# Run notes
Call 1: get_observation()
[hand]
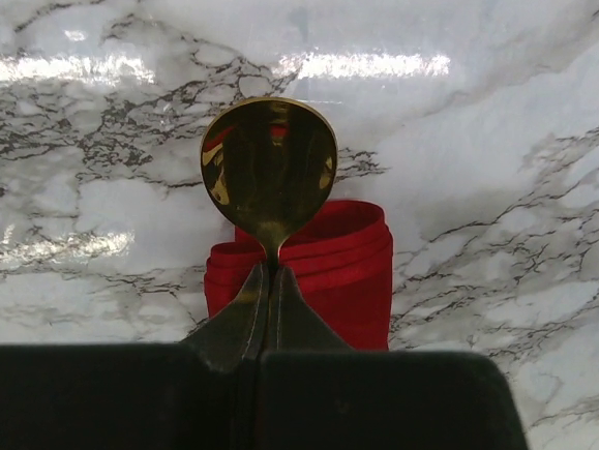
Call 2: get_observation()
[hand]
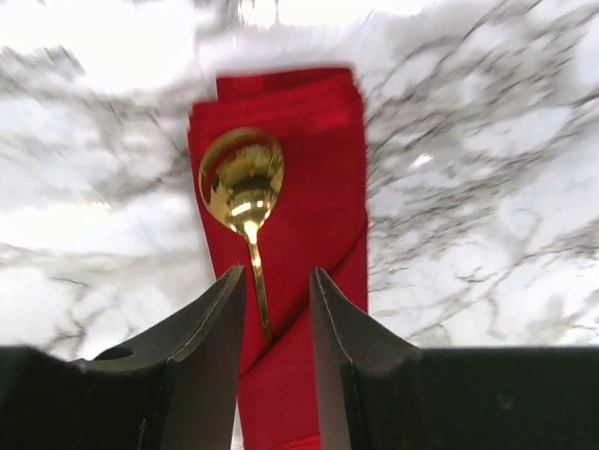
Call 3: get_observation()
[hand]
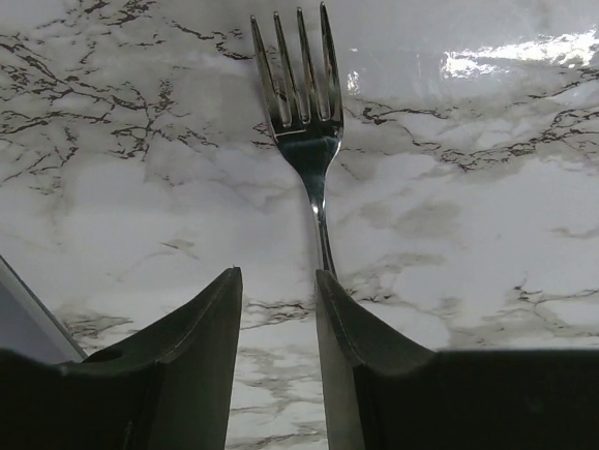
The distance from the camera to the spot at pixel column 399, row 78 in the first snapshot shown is 169mm.
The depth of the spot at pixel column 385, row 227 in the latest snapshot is 180mm.
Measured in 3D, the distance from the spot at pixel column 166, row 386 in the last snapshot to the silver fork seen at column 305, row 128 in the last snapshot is 107mm.
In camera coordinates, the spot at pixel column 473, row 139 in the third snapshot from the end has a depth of 186mm.
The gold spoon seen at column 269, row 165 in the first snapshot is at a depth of 126mm.
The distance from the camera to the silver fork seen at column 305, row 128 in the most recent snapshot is 147mm.
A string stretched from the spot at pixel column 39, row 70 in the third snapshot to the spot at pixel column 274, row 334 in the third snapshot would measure 166mm.
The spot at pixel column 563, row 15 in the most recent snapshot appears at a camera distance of 126mm.
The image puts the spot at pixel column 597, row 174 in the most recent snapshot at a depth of 164mm.
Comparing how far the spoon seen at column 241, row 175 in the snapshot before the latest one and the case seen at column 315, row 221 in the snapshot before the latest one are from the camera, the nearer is the spoon.
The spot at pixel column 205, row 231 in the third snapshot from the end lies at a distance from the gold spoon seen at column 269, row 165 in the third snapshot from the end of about 59mm.
